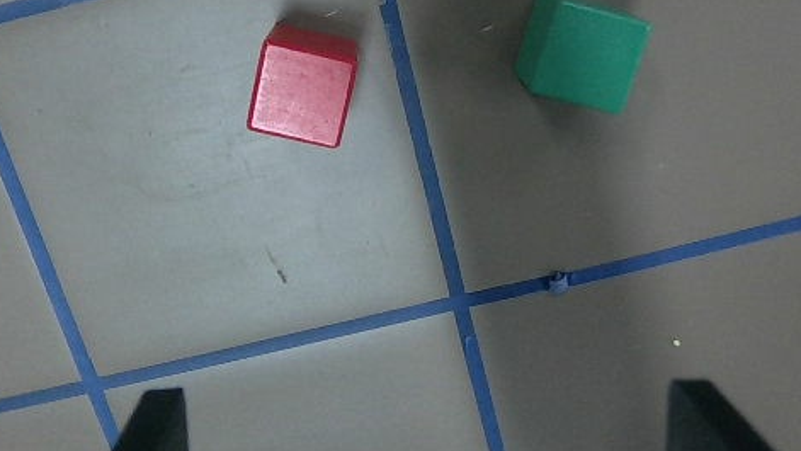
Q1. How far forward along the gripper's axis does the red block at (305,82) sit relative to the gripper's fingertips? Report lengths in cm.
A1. 24.6 centimetres along the approach axis.

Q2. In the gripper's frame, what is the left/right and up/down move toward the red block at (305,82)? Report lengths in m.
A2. You'd move 0.042 metres left and 0.048 metres up.

